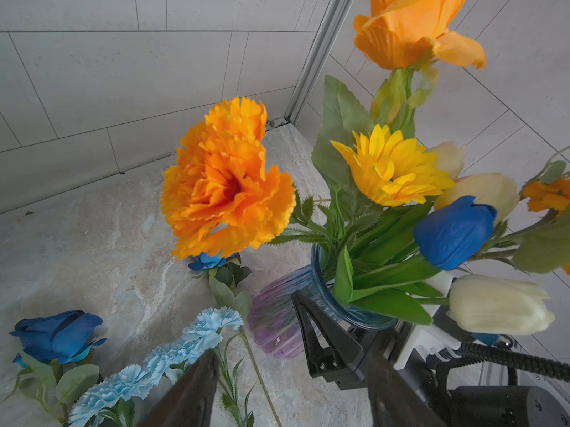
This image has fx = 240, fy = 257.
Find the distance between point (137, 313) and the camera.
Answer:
31.7 centimeters
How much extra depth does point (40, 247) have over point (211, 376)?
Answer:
23.6 centimeters
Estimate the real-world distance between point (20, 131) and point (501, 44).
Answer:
68.5 centimeters
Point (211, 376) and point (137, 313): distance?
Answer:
29.5 centimeters
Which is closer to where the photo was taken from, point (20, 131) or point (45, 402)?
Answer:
point (45, 402)
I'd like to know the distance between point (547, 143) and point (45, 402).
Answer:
74.3 centimeters
